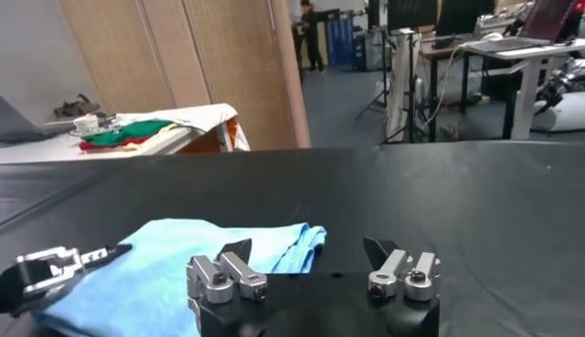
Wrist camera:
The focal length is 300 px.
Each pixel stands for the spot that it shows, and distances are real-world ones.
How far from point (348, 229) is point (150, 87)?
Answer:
roughly 2280 mm
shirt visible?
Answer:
yes
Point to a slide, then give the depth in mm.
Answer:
can't see any slide
